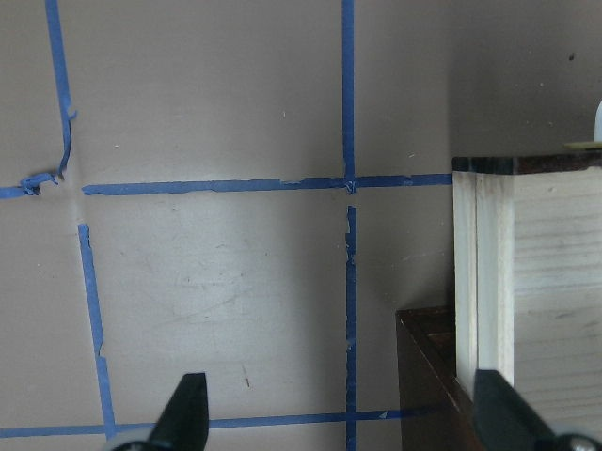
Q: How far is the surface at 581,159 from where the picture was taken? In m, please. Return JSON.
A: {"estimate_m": 0.207}
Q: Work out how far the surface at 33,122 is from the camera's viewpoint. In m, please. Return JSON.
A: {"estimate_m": 0.375}
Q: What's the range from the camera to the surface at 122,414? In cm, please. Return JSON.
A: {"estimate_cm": 43.5}
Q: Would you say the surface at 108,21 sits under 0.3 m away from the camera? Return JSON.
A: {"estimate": false}
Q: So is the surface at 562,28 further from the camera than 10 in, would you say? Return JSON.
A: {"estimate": true}
